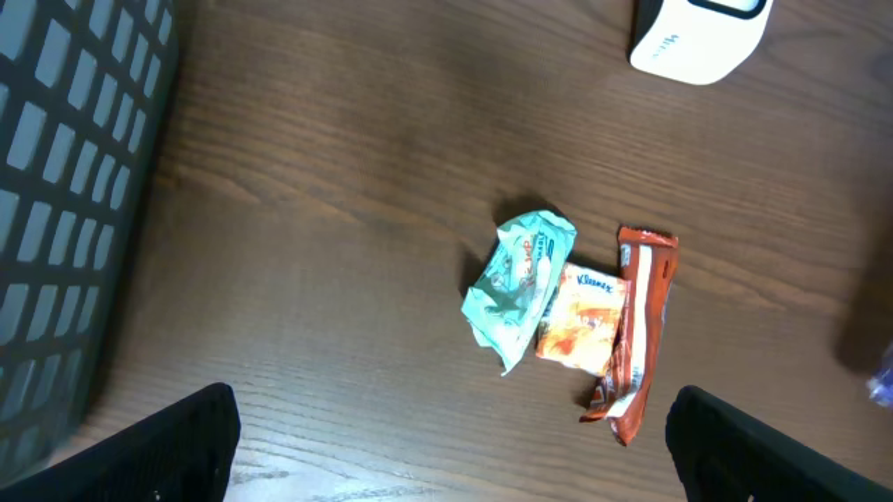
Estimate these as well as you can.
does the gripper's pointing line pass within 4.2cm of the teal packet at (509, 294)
No
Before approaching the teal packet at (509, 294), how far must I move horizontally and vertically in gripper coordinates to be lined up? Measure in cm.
Move the gripper 4.2cm to the right and 9.3cm down.
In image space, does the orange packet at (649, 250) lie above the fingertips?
Yes.
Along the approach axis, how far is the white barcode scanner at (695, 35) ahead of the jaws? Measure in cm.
That'd be 31.2cm.
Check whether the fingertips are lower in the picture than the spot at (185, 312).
Yes.
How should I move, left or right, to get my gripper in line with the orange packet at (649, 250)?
Easy: right.
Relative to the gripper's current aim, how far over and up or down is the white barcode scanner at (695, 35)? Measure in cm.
Translate 18.8cm to the right and 7.0cm up.
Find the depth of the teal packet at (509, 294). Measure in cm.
Estimated at 31.6cm.
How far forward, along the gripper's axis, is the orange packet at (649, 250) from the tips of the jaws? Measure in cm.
Estimated 24.9cm.
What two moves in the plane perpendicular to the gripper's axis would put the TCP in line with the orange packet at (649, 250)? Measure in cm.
It's 15.6cm to the right and 8.2cm down.
